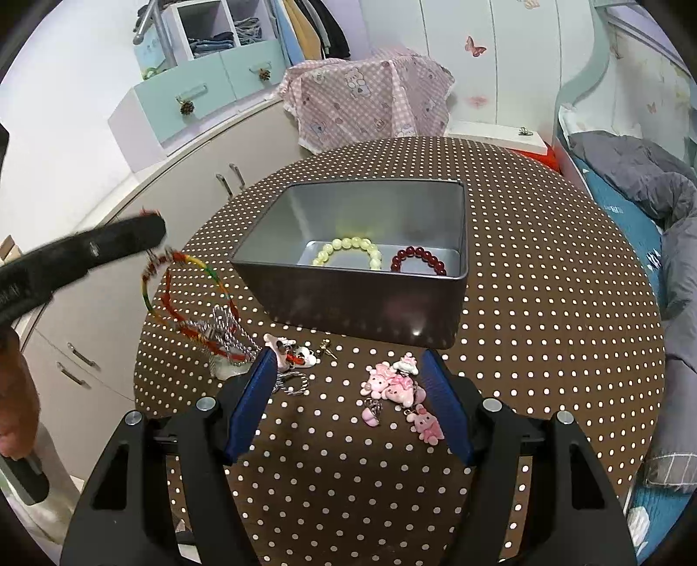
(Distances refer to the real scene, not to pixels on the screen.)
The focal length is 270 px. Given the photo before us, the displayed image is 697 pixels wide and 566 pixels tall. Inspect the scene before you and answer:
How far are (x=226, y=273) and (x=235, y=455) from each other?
0.748 ft

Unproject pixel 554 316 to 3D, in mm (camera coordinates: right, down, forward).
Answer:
(149, 23, 152)

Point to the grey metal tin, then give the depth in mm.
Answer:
(349, 301), 150 mm

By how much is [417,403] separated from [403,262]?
11.3cm

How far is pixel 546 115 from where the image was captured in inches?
38.53

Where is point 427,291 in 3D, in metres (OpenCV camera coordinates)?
(0.038, 0.003, 0.124)

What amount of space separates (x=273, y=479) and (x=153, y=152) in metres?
0.965

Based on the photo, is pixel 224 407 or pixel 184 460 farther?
pixel 224 407

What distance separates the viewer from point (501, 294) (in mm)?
175

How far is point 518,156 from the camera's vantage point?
11.85 inches

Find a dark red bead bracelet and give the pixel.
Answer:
(418,261)

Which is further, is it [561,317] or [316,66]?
[316,66]

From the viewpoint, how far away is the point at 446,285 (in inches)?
4.60

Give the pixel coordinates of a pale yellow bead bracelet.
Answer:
(349,253)

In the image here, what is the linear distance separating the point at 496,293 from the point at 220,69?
3.562 feet

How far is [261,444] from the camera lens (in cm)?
14.2

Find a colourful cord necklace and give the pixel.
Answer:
(192,296)

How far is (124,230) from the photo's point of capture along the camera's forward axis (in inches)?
3.35

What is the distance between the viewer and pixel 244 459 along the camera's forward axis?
0.136 meters

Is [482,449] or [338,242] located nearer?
[482,449]

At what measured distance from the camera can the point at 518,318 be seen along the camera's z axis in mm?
160

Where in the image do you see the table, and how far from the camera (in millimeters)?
(545,305), 159 millimeters
